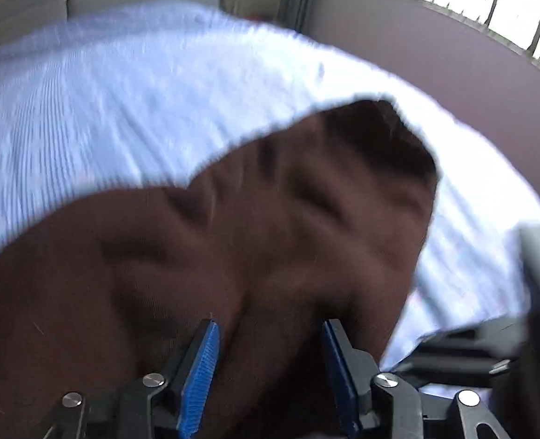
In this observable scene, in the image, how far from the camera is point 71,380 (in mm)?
105

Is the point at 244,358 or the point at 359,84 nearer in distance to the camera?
the point at 244,358

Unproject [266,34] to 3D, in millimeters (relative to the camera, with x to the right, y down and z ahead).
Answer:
(-10, -662, 867)

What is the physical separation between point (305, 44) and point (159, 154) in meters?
0.814

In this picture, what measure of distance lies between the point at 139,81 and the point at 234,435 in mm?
505

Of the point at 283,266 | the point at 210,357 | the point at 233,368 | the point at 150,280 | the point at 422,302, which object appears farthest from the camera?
the point at 422,302

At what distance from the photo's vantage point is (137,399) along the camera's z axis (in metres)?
0.061

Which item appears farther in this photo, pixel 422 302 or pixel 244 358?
pixel 422 302

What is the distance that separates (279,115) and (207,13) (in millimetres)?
1229

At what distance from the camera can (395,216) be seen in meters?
0.234

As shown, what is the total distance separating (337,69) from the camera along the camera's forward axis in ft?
2.139

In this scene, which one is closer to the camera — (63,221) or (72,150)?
(63,221)

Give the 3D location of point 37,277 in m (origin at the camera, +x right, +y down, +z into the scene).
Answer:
(-0.134, 0.028, 0.122)

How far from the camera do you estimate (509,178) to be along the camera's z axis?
482 mm

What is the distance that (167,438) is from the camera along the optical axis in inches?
2.16

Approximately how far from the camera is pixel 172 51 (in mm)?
572

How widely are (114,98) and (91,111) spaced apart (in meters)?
0.049

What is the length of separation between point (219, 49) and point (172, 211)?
1.988 ft

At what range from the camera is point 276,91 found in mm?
455

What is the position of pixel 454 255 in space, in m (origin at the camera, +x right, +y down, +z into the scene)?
(0.208, 0.035, 0.273)

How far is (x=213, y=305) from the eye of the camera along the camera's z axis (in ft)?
0.502

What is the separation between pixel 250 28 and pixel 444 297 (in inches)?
44.28

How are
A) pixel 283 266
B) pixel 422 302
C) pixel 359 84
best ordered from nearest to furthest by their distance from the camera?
pixel 283 266
pixel 422 302
pixel 359 84
